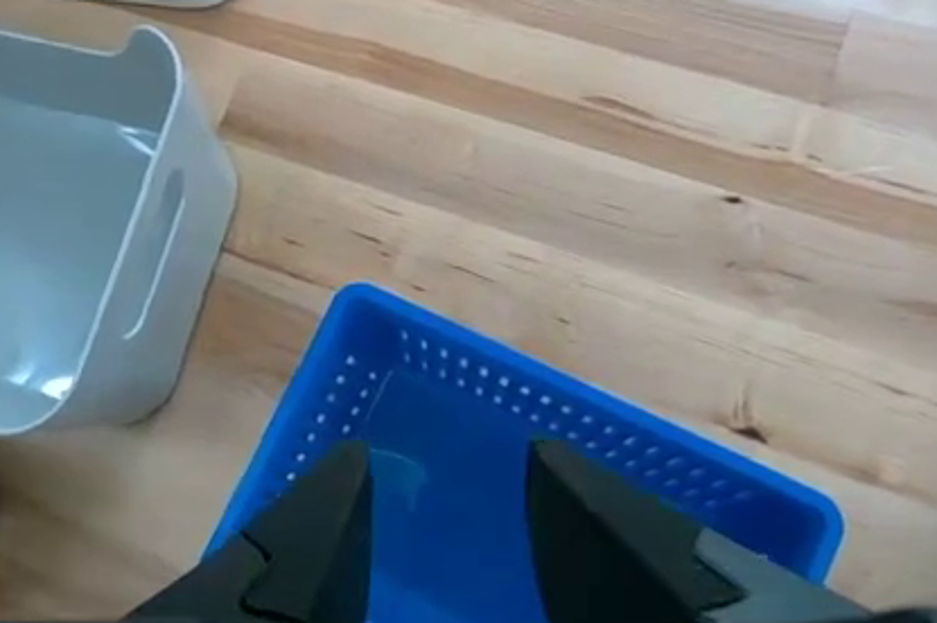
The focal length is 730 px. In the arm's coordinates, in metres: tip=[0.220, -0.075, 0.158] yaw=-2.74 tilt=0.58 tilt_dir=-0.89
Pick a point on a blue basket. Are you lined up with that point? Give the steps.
Blue basket: pixel (466, 509)
Spot straight below the gripper: (486, 478)
Error right in the image: about -0.008 m
Error up in the image: about -0.011 m
Image right, in the arm's axes = (cos(yaw), sin(yaw)) = (cos(-2.74), sin(-2.74)) = (-0.920, -0.391)
Image up, in the arm's axes = (-sin(yaw), cos(yaw)) = (0.391, -0.920)
Move = error right * image right + error up * image up = -0.008 * (-0.920, -0.391) + (-0.011) * (0.391, -0.920) = (0.003, 0.013) m
Target = tip + move = (0.220, -0.075) + (0.003, 0.013) = (0.223, -0.062) m
Length of the move = sqrt(0.003^2 + 0.013^2) = 0.013 m
Lined up (within 0.02 m)? 0.013 < 0.02, so yes
